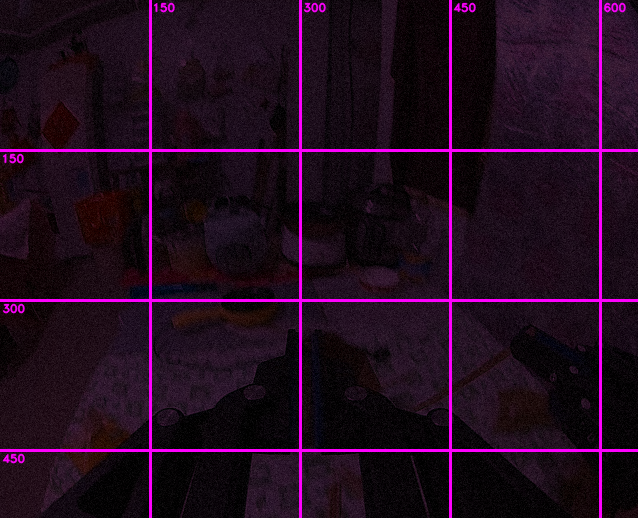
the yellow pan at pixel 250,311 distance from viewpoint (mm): 670
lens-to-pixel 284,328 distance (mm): 684
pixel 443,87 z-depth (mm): 750
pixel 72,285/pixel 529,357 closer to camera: pixel 529,357
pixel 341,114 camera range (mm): 2105
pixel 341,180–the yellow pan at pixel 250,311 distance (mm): 1920
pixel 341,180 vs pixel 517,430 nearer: pixel 517,430
